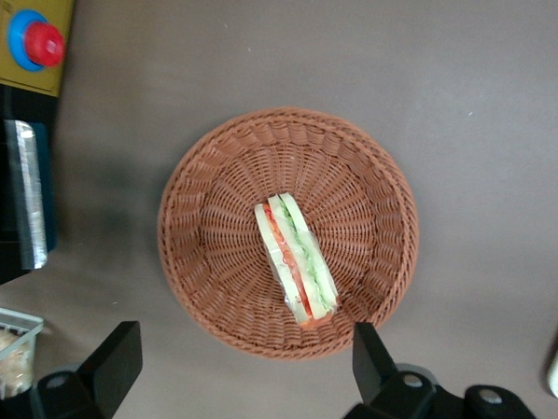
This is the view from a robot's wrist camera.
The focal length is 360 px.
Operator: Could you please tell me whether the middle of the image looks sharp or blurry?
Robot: Fairly sharp
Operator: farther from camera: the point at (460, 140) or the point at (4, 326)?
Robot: the point at (4, 326)
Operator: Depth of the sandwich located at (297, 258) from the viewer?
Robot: 377 millimeters
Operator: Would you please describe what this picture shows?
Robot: A wrapped sandwich sits in a round brown wicker basket on a grey surface, with black gripper fingers at the bottom and a few other objects partly visible at the edges.
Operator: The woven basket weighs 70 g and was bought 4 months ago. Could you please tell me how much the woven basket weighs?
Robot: The woven basket weighs 70 g.
